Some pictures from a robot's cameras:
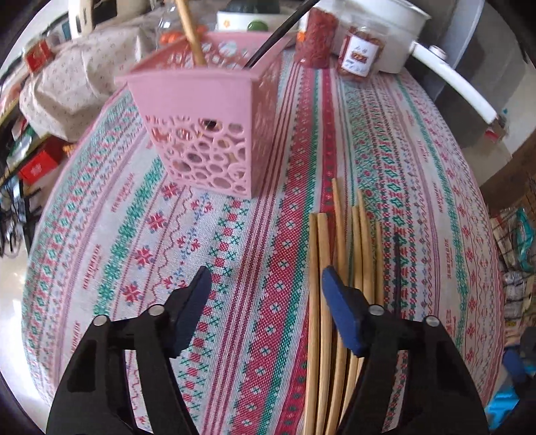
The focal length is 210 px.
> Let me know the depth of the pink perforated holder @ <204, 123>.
9 centimeters
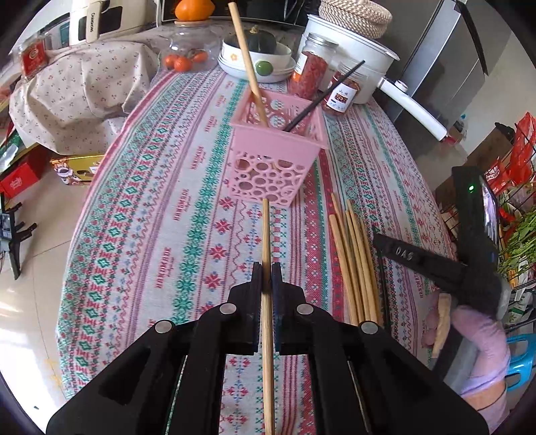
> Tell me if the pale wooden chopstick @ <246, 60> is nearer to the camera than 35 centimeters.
yes
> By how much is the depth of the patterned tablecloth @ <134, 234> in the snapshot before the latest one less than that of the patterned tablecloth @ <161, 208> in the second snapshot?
6 centimeters
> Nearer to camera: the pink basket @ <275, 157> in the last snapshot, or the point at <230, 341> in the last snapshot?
the point at <230, 341> in the last snapshot
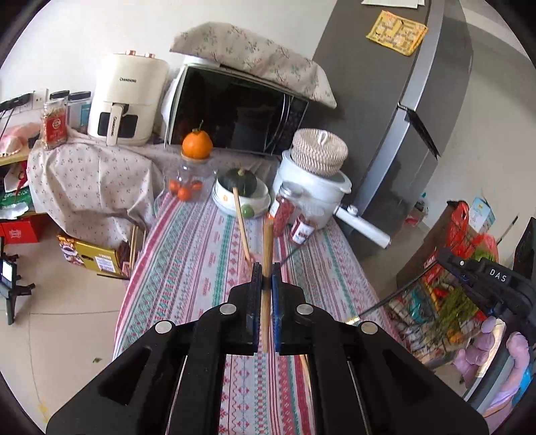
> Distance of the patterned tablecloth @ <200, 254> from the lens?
42 centimeters
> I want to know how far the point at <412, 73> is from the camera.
46 centimeters
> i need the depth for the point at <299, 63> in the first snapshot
26 centimeters
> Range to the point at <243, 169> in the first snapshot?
12 centimeters
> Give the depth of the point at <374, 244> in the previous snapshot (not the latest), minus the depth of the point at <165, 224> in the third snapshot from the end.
9 centimeters
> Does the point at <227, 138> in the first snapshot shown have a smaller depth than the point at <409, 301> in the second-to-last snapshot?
yes
